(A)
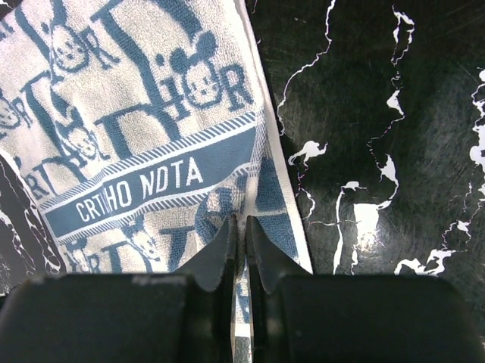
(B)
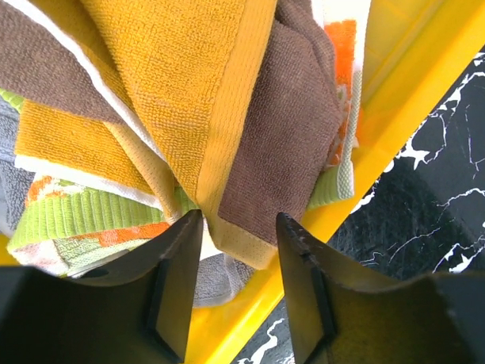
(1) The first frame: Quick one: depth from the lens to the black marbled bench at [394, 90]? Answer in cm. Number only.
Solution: 14.0
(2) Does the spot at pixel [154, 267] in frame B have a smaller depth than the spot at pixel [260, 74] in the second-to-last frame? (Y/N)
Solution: Y
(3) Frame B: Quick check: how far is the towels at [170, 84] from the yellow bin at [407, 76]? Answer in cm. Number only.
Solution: 12.0
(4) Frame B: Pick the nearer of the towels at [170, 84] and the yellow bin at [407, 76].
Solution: towels
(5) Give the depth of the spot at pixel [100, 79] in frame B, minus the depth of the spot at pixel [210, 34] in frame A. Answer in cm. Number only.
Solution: -4.5
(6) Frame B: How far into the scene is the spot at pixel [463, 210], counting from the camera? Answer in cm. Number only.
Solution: 21.1
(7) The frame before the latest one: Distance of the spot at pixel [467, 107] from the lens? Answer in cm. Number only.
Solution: 13.1
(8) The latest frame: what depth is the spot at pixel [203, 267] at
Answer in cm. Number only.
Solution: 21.5
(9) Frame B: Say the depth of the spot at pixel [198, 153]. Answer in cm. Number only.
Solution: 13.2
